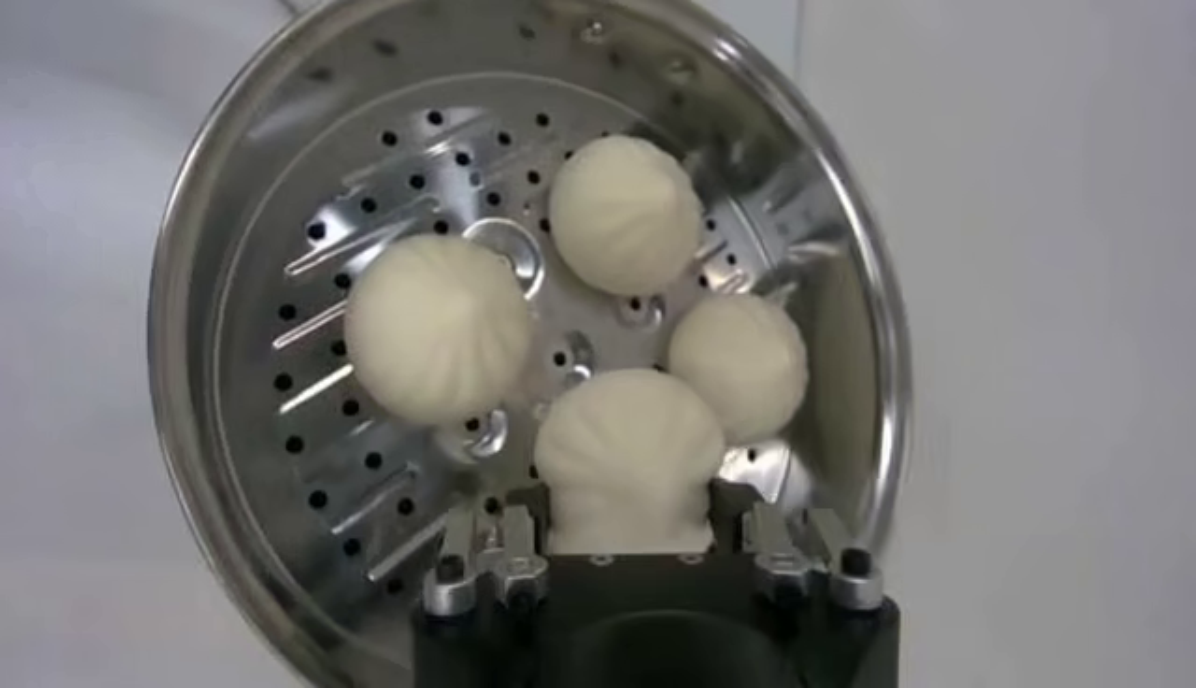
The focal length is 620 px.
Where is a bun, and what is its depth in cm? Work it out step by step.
Pixel: (630, 453)
Opposite edges: (535, 461), (720, 461)
Apparent size = 720 - 535 = 185 px
Physical size ≈ 6.8 cm
Depth = focal length × physical size / apparent size = 620 × 6.8 / 185 = 22.8 cm
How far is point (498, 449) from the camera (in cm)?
27.5
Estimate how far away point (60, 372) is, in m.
0.331
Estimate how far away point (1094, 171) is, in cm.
34.5
